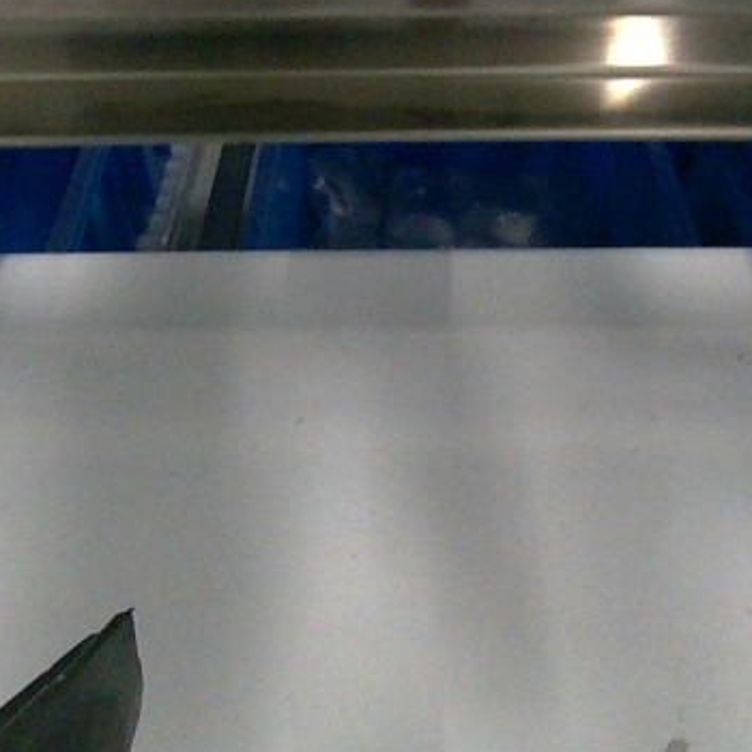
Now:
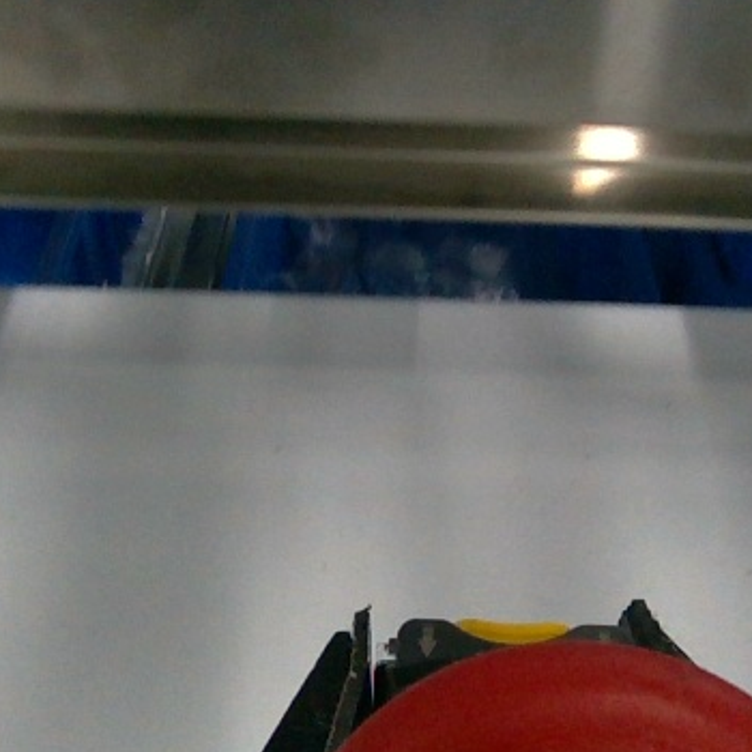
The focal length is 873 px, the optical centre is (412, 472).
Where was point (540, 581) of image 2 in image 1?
[604, 560]
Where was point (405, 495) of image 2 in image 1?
[444, 468]
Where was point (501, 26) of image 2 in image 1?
out of view
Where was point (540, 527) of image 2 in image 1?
[601, 499]
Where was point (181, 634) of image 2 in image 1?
[196, 634]
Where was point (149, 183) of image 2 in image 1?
[137, 113]
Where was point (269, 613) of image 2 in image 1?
[295, 606]
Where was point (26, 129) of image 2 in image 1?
out of view
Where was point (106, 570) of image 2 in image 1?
[110, 563]
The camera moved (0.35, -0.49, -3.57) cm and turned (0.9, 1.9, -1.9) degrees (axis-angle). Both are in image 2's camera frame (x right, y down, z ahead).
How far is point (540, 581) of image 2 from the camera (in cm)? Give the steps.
Match in image 1: (604, 560)
Lens distortion: small
With the camera's turn undone = (604, 560) rotated by (-0.9, -1.9, 1.9) degrees = (571, 579)
Disparity in x = 571 − 540 = 31 px
Pixels from centre = 571 − 412 = 159 px
Depth = (focal length × move right − pixels from centre × move ahead) / disparity = (873 × 0.35 − 159 × (-3.57)) / 31 = (305.55 − (-567.63)) / 31 = 873.18 / 31 = 28.2 cm
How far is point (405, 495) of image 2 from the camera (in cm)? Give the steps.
Match in image 1: (444, 468)
Lens distortion: small
With the camera's turn undone = (444, 468) rotated by (-0.9, -1.9, 1.9) degrees = (415, 482)
Disparity in y = 482 − 495 = -13 px
Pixels from centre = 482 − 472 = 10 px
Depth = (focal length × move down − pixels from centre × move ahead) / disparity = (873 × (-0.49) − 10 × (-3.57)) / (-13) = (-427.77 − (-35.7)) / (-13) = -392.07 / (-13) = 30.2 cm
